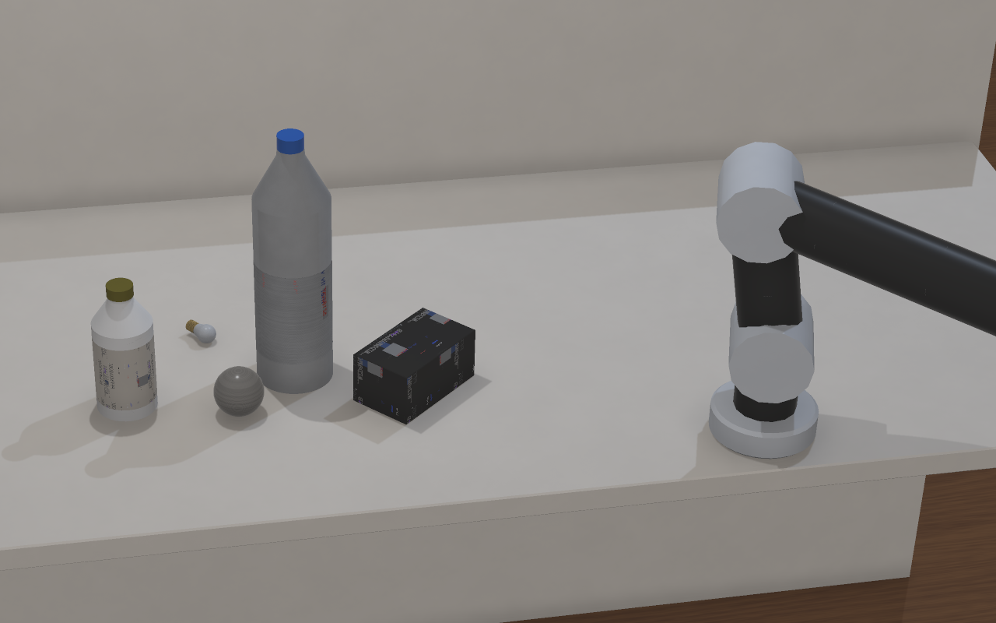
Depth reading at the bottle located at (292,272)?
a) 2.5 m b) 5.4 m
a
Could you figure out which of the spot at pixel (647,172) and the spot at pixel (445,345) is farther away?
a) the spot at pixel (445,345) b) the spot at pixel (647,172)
b
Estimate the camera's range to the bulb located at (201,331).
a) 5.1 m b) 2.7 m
b
